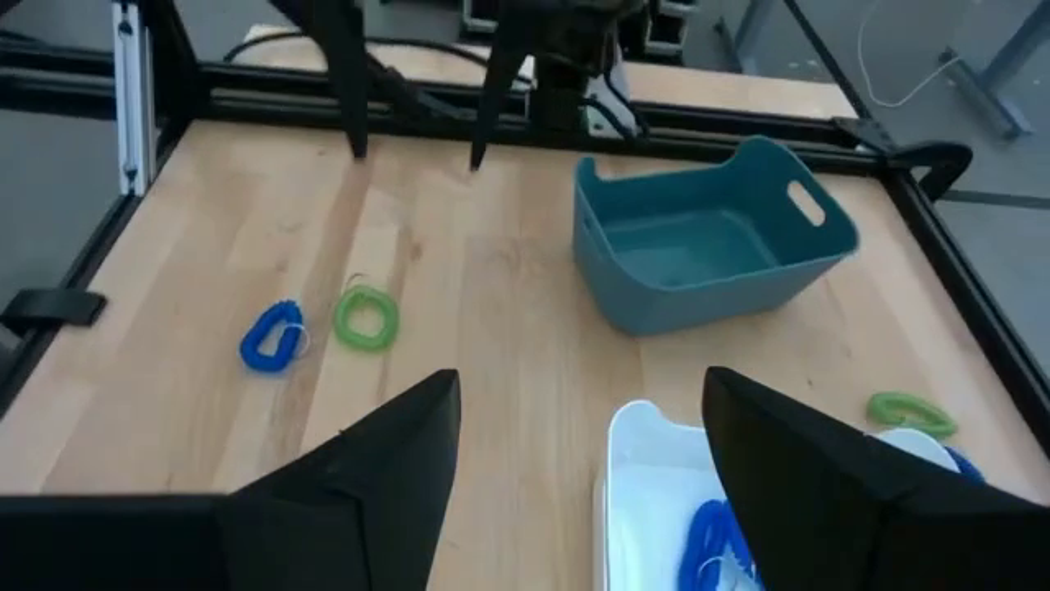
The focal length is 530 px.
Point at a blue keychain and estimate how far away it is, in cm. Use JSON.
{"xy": [283, 312], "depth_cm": 38.9}
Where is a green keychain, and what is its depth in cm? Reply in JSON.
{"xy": [898, 409], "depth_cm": 40.6}
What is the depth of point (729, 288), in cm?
37.8
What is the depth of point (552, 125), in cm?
52.9
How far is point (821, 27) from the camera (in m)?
2.559
